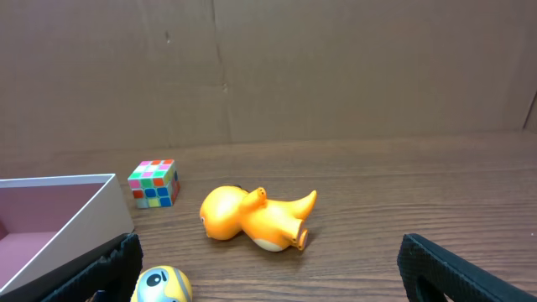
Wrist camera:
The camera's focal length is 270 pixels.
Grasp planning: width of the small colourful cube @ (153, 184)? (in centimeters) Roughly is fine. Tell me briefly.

7 centimetres or so.

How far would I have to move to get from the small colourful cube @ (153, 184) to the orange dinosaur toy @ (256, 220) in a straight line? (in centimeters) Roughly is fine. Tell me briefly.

Approximately 19 centimetres.

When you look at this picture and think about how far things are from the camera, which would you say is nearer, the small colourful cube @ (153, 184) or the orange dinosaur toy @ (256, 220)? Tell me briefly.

Closer: the orange dinosaur toy

